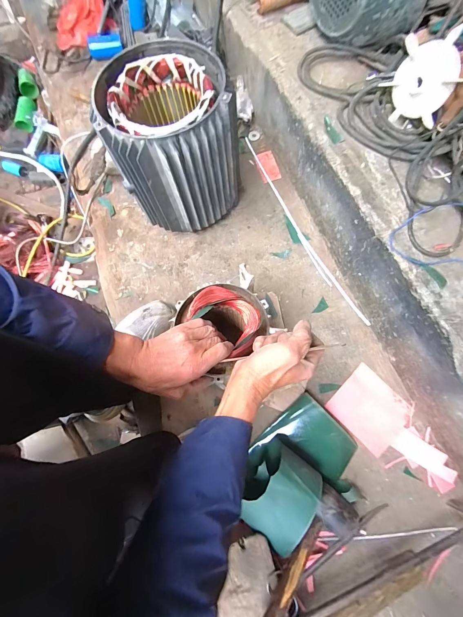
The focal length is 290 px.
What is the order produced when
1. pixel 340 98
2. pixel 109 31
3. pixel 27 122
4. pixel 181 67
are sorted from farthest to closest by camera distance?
pixel 27 122
pixel 109 31
pixel 340 98
pixel 181 67

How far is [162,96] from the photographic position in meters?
0.567

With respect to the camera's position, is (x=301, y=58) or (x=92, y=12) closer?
(x=301, y=58)

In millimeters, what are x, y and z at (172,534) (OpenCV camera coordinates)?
(-52, 201, 253)

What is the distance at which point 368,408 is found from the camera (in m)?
0.565

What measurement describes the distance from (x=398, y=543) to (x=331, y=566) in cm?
12.5

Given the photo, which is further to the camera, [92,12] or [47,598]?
[92,12]

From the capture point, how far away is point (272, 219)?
70.7cm

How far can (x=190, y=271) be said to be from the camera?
67.1 cm

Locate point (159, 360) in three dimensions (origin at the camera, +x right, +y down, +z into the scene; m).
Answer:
(-0.095, 0.069, 0.378)

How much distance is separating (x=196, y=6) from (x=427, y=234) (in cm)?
103.2

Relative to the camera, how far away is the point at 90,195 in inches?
30.73

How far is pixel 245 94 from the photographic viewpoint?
75.7cm

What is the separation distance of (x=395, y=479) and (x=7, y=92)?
5.783 ft

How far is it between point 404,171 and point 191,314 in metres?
0.462

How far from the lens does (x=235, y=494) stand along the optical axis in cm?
28.4

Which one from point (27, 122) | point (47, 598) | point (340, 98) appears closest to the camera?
point (47, 598)

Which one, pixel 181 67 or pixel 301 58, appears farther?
pixel 301 58

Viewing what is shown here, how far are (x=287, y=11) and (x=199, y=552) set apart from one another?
3.393 feet

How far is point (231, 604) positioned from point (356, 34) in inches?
39.71

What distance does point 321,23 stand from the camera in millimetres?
607

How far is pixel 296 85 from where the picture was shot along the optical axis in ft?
1.979

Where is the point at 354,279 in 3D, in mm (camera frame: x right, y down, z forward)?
(261, -62, 604)
